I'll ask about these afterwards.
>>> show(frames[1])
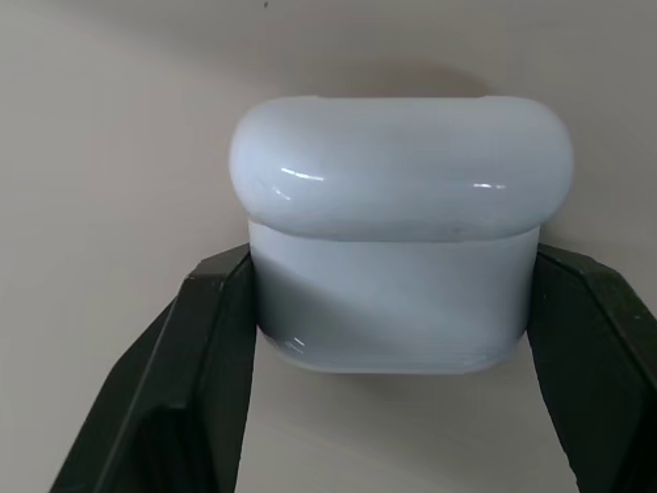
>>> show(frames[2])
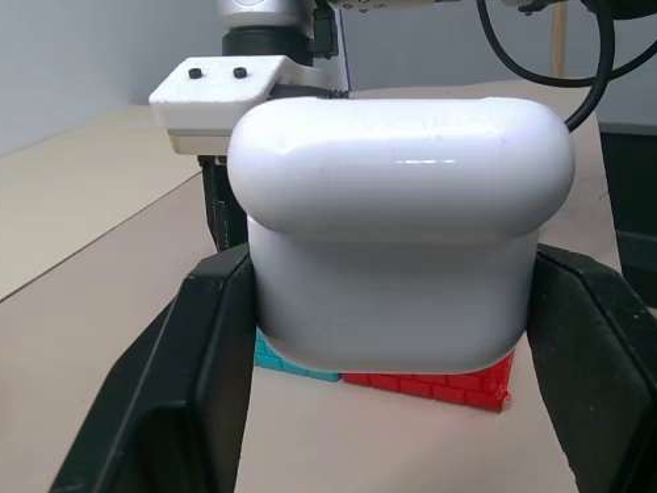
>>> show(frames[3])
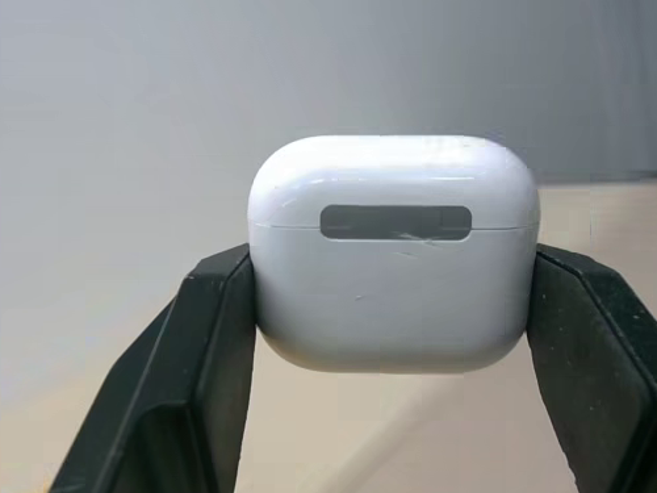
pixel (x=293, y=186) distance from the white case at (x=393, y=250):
1.9 centimetres
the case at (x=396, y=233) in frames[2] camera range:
7.7 centimetres
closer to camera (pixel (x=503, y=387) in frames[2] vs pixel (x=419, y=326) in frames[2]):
pixel (x=419, y=326) in frames[2]
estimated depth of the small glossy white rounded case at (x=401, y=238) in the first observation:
7.8 centimetres
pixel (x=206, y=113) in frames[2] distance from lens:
20.4 centimetres
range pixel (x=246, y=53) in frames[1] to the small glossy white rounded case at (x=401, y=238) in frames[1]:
4.4 centimetres
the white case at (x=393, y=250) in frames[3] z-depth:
8.4 centimetres
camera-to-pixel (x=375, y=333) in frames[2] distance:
9.1 centimetres
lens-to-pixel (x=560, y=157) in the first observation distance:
7.4 centimetres
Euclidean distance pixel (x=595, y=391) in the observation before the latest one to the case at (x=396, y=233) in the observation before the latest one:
3.5 centimetres
